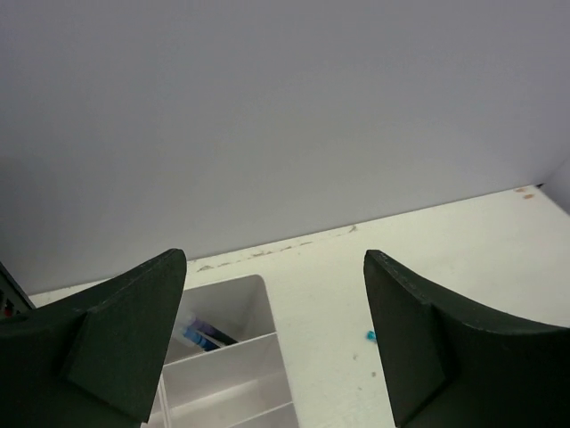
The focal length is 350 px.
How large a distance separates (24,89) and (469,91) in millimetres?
454

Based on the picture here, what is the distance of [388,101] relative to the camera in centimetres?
38.5

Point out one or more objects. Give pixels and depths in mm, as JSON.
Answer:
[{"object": "blue-and-dark pen", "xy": [203, 337], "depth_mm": 308}, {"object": "tray", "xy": [233, 357], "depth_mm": 290}]

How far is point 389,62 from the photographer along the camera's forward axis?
0.348 m

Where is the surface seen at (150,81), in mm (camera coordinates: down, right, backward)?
(-108, -108, -271)

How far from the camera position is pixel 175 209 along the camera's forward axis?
381 mm

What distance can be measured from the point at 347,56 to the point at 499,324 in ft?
1.012

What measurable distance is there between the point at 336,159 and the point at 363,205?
0.407ft

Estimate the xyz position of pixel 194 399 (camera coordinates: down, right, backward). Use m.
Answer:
(0.177, -0.091, -0.338)

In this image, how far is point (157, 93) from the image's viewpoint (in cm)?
28.0

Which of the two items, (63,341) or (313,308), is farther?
(313,308)

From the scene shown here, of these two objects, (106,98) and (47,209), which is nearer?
(106,98)

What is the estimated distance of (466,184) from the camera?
595 millimetres

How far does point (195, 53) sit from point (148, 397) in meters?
0.245

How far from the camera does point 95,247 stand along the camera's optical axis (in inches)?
14.77

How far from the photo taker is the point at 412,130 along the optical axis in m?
0.437

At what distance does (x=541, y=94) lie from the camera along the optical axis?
1.601 ft

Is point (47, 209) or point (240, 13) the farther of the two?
point (47, 209)
